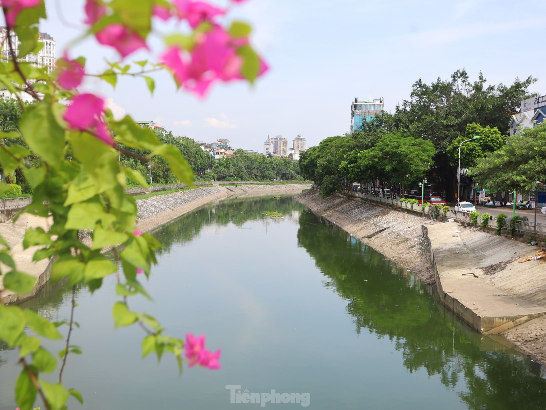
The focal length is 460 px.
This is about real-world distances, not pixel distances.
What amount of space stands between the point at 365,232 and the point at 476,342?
81.6ft

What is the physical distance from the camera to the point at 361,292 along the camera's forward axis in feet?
71.8

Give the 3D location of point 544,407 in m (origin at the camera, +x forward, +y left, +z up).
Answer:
(11.25, -6.56, -4.90)

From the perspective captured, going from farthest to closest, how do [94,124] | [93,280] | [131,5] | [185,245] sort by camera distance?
[185,245], [93,280], [94,124], [131,5]

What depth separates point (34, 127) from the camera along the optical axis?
130 cm

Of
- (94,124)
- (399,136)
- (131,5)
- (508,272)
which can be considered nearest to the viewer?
(131,5)

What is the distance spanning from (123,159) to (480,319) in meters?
51.8

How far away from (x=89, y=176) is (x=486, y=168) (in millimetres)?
22381

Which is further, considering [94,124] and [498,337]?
[498,337]

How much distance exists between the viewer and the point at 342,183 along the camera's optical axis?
6232 cm

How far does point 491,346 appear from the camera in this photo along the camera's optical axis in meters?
14.5

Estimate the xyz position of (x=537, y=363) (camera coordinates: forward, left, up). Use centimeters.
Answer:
(1315, -747, -449)

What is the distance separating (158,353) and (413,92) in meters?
56.4

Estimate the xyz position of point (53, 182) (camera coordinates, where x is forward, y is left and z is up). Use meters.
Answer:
(1.75, 0.84, 0.08)

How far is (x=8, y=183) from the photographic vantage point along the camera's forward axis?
6.28ft

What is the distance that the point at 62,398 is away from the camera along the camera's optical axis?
175 cm

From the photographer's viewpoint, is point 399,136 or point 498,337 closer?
point 498,337

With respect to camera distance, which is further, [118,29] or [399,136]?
[399,136]

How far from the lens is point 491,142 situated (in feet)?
146

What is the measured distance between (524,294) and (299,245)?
1999cm

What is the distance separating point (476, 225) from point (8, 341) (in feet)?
94.2

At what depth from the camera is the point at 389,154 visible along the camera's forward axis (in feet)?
137

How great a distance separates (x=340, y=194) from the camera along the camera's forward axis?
6504 cm
